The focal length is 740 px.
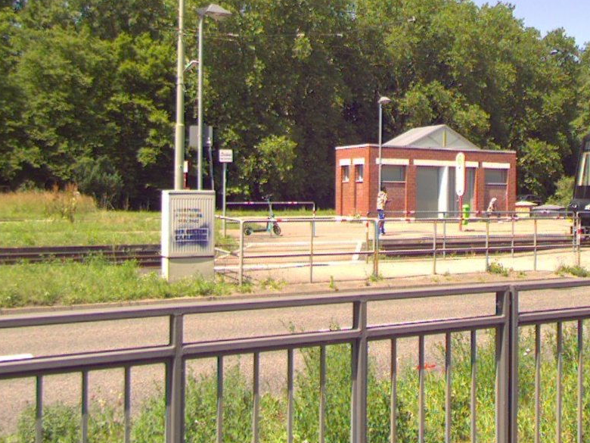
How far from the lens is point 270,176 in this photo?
5555 centimetres

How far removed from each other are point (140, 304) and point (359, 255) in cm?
614

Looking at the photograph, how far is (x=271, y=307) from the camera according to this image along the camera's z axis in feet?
33.0

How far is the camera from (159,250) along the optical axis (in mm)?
11560

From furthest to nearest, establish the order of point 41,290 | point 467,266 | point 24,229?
1. point 24,229
2. point 467,266
3. point 41,290

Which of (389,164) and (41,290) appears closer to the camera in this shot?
(41,290)

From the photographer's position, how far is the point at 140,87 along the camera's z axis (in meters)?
51.8

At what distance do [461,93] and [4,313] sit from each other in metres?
62.9

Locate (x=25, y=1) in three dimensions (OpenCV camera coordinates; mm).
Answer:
(-20932, -16526, 59535)

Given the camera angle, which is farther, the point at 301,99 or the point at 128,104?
the point at 301,99

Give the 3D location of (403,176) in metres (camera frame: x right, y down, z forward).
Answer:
(4.91, -1.93, 33.18)

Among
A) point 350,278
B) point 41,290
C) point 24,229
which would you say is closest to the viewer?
point 41,290

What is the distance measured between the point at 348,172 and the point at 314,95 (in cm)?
2659

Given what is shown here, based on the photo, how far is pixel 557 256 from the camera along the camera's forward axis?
16.4 meters

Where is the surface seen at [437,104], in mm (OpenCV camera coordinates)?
(13273, -10350, 67609)

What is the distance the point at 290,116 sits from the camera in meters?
60.3

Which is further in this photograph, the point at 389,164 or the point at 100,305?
the point at 389,164

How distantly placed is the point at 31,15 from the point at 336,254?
51549 millimetres

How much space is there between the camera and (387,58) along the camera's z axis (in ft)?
223

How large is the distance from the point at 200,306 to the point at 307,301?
5.04ft

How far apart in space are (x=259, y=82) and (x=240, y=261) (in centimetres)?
4196

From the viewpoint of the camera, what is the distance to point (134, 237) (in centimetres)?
2008

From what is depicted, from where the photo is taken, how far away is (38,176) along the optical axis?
5015cm
